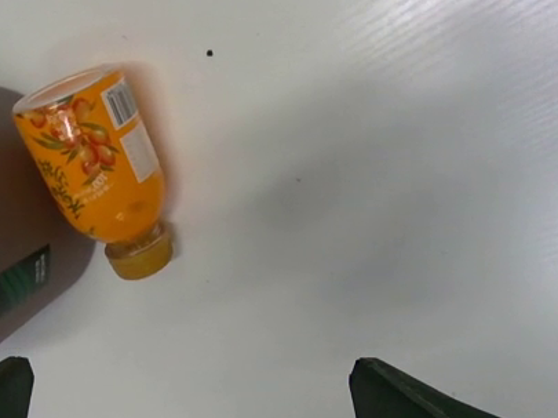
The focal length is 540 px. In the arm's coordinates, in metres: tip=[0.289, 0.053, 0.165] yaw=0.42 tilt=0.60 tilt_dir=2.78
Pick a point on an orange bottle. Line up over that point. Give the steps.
Orange bottle: pixel (81, 126)
Where the gripper would land: (337, 198)
Offset right in the image ≈ -0.115 m
Offset up in the image ≈ 0.041 m
Image right, in the arm's axes = (cos(yaw), sin(yaw)) = (cos(0.42), sin(0.42)) = (0.913, 0.408)
Image up, in the arm's axes = (-sin(yaw), cos(yaw)) = (-0.408, 0.913)
Move = offset right × image right + offset up × image up = -0.115 × (0.913, 0.408) + 0.041 × (-0.408, 0.913) = (-0.122, -0.009) m
Goal = tip + move = (0.289, 0.053) + (-0.122, -0.009) = (0.167, 0.044) m
Distance to move = √((-0.122)² + (-0.009)²) = 0.122 m
Lined up to begin with (within 0.02 m)? 0.122 ≥ 0.02, so no
